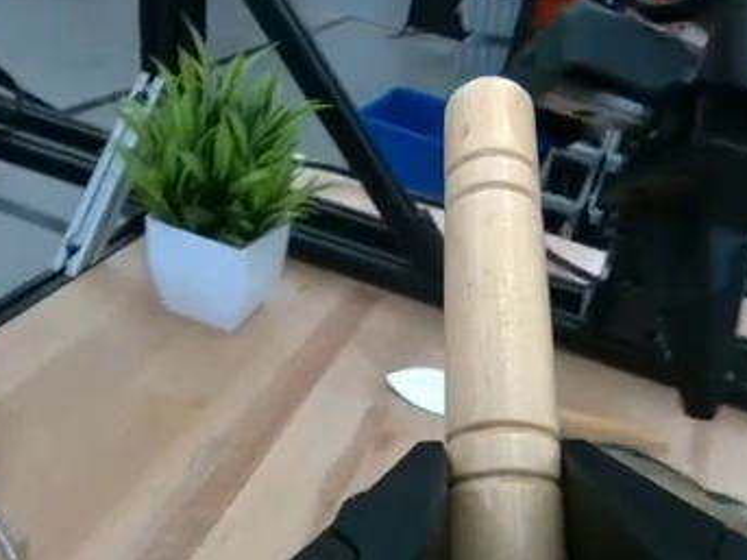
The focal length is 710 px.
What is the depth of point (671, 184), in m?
0.209
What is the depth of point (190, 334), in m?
0.444
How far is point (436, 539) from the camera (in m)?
0.080
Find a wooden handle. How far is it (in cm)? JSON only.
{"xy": [501, 397], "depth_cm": 10.2}
